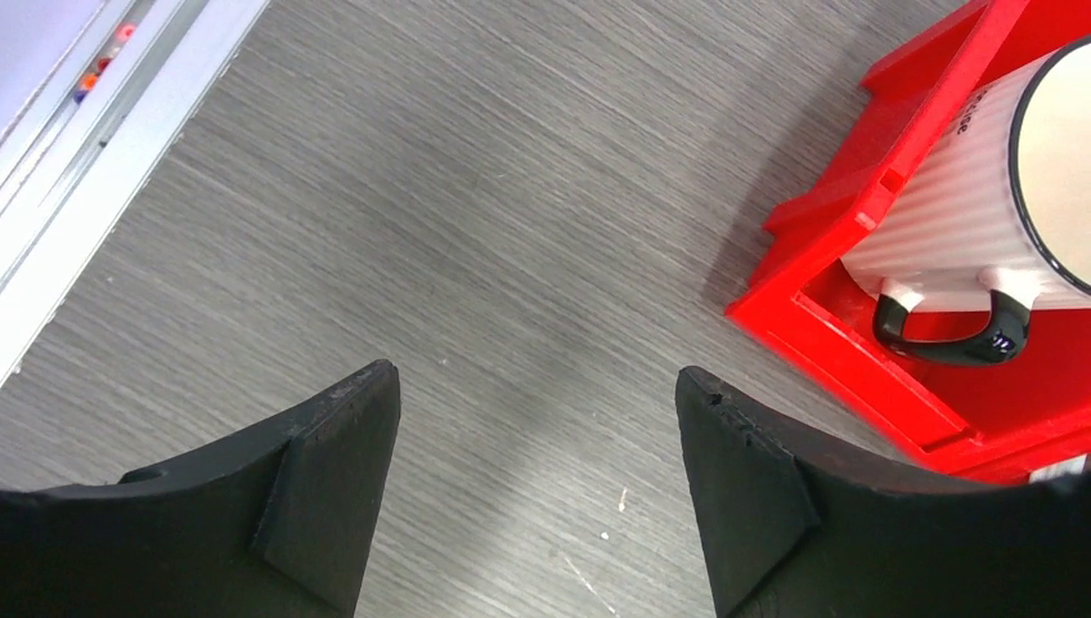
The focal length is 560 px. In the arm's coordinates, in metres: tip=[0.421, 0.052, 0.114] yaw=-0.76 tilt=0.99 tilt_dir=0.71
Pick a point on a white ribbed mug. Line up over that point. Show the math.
White ribbed mug: pixel (979, 243)
Where the gripper would land: (505, 376)
Gap right in the image: about 0.148 m
Gap up in the image: about 0.044 m
Image right, in the arm's axes = (cos(yaw), sin(yaw)) = (cos(-0.76), sin(-0.76)) = (0.725, -0.689)
Image up, in the arm's axes = (-sin(yaw), cos(yaw)) = (0.689, 0.725)
Move = gap right * image right + gap up * image up = 0.148 * (0.725, -0.689) + 0.044 * (0.689, 0.725) = (0.138, -0.070) m
Target = tip + move = (0.421, 0.052) + (0.138, -0.070) = (0.559, -0.018) m
Distance to move = sqrt(0.138^2 + (-0.070)^2) = 0.155 m
Already lined up (within 0.02 m)? 0.155 >= 0.02, so no
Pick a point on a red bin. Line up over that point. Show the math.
Red bin: pixel (987, 424)
Where the gripper would land: (505, 376)
Gap right in the image: about 0.183 m
Gap up in the image: about -0.018 m
Image right, in the arm's axes = (cos(yaw), sin(yaw)) = (cos(-0.76), sin(-0.76)) = (0.725, -0.689)
Image up, in the arm's axes = (-sin(yaw), cos(yaw)) = (0.689, 0.725)
Move = gap right * image right + gap up * image up = 0.183 * (0.725, -0.689) + (-0.018) * (0.689, 0.725) = (0.120, -0.139) m
Target = tip + move = (0.421, 0.052) + (0.120, -0.139) = (0.541, -0.087) m
Distance to move = sqrt(0.120^2 + (-0.139)^2) = 0.184 m
Already lined up (within 0.02 m)? 0.184 >= 0.02, so no
